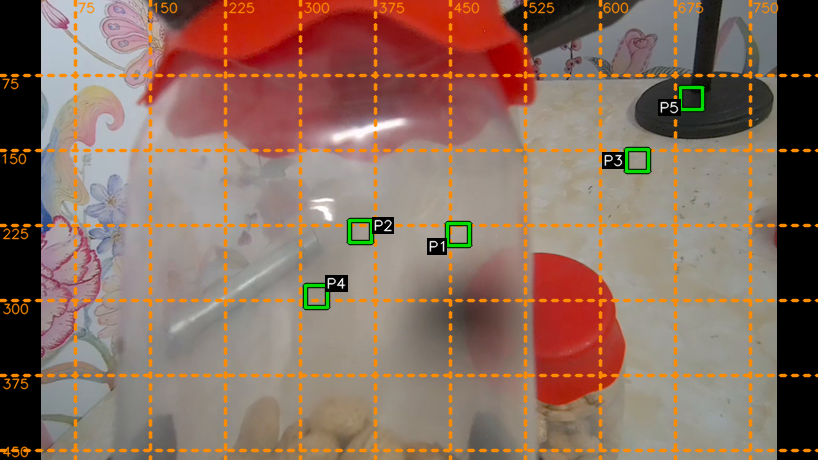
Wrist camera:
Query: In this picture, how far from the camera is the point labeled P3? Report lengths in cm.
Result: 49 cm.
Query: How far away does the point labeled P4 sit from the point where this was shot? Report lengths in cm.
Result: 6 cm.
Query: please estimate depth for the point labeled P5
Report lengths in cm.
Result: 51 cm.
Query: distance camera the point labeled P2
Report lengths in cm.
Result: 7 cm.
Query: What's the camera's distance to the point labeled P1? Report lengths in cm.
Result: 7 cm.
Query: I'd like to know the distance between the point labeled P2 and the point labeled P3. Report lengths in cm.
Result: 49 cm.
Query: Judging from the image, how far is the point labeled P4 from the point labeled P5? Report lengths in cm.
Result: 57 cm.
